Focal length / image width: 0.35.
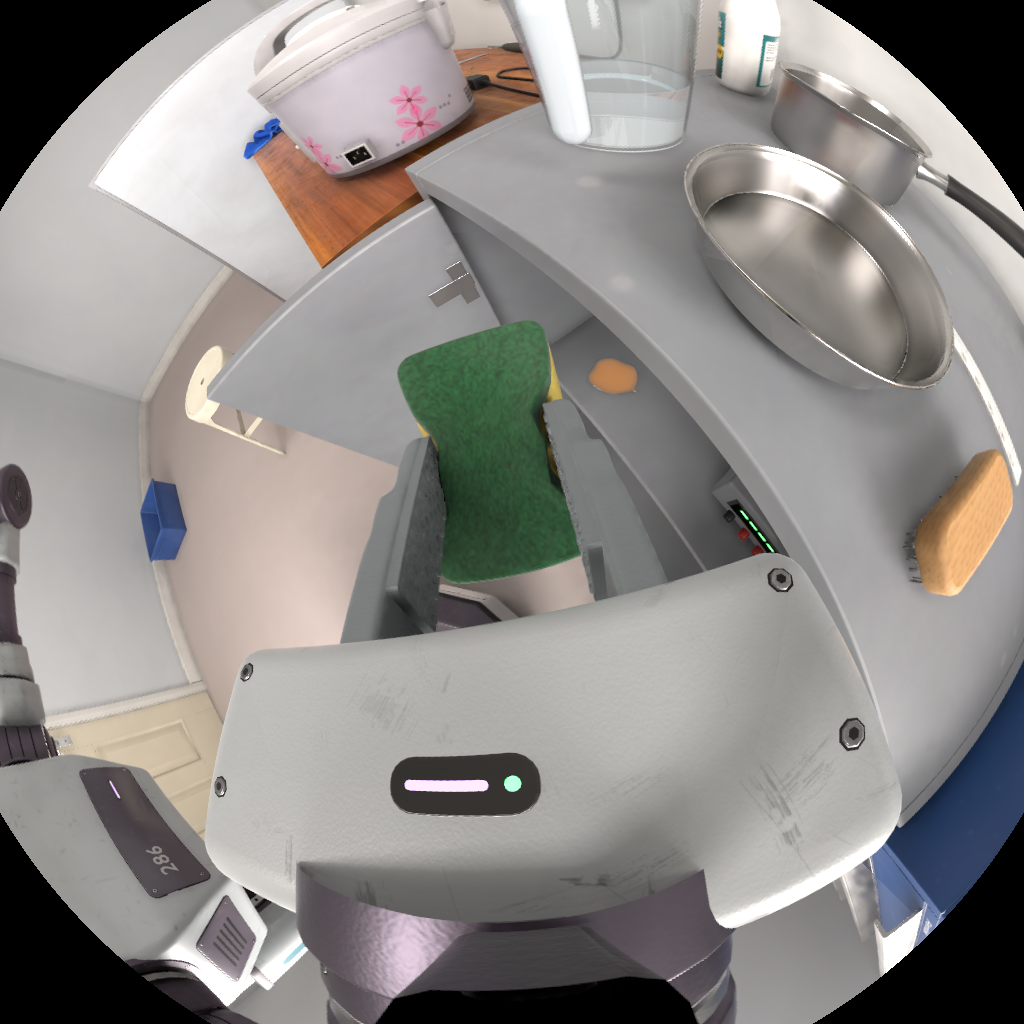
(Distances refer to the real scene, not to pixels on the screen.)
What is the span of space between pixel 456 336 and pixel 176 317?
2.927 meters

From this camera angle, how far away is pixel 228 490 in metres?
1.304

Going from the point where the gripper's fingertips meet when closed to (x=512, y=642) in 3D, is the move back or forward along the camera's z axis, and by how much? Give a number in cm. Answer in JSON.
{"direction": "back", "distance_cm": 9.5}

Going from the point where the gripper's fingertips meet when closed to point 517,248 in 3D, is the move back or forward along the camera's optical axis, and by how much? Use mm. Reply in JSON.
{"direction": "forward", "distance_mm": 29}

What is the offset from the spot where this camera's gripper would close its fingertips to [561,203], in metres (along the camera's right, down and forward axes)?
(0.036, -0.141, 0.006)

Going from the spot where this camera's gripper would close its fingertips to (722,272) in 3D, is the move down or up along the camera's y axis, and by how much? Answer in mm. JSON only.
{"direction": "up", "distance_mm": 61}

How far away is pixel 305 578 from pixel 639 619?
135.2cm

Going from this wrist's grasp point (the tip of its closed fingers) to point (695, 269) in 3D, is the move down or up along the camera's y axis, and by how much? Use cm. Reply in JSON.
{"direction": "up", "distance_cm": 8.3}

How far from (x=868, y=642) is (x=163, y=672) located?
7.876 ft

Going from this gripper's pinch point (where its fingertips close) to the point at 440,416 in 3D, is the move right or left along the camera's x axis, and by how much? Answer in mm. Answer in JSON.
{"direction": "left", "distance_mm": 19}

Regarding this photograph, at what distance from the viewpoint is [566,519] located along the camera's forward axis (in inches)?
4.85

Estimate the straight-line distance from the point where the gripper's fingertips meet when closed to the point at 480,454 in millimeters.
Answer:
17

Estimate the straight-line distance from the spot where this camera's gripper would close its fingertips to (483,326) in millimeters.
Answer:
301

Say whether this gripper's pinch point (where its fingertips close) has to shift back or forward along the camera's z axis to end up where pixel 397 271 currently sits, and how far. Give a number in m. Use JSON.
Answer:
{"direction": "forward", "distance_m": 0.111}

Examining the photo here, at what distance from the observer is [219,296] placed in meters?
1.604

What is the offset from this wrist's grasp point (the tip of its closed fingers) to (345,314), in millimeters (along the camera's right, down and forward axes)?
(-145, -148, 128)

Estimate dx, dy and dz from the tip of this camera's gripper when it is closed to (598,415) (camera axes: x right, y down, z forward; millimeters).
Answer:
(134, -108, 359)

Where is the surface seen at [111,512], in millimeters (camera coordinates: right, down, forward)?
(-2491, 3, 1210)

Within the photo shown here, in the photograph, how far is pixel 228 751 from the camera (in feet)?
0.129

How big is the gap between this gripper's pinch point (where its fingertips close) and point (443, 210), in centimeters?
24.6
